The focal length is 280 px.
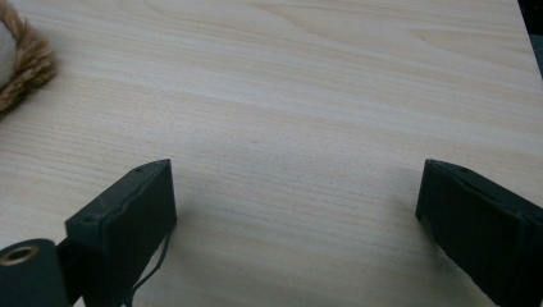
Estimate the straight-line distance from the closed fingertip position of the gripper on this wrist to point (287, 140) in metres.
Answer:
0.012

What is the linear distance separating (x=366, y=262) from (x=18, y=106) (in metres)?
0.159

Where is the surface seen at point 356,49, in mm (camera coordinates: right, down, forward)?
(43, -52, 139)

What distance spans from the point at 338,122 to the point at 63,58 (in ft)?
0.452

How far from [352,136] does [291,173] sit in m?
0.031

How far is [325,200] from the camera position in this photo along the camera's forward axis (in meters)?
0.103

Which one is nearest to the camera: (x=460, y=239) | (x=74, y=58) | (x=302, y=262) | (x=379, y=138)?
(x=460, y=239)

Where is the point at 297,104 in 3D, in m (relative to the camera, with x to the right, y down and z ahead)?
(0.012, -0.022, 0.123)

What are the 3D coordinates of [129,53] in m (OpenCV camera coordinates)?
(-0.071, -0.050, 0.139)

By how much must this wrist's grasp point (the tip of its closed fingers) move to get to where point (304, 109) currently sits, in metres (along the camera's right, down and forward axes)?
(0.006, -0.026, 0.009)

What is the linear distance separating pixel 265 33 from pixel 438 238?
120mm

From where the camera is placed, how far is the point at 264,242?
0.096 m

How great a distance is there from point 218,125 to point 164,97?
30 millimetres

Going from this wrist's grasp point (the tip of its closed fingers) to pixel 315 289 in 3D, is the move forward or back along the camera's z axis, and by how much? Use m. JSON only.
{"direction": "back", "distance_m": 0.023}

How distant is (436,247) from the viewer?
0.095 metres

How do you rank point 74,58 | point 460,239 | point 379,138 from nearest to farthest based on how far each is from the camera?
1. point 460,239
2. point 379,138
3. point 74,58

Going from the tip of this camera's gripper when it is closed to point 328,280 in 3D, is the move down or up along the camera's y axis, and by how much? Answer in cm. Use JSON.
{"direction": "down", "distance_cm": 3.5}

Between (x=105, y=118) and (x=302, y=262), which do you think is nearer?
(x=302, y=262)

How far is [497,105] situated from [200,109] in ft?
0.431

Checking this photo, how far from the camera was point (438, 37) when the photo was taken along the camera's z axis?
0.468 feet

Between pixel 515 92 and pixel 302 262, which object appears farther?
pixel 515 92

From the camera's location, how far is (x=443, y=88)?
0.417ft

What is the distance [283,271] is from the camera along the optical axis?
9.1 cm

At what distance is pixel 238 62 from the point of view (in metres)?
0.135

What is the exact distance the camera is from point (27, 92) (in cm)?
12.7

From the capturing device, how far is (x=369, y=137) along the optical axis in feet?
0.378

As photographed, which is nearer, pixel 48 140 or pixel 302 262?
pixel 302 262
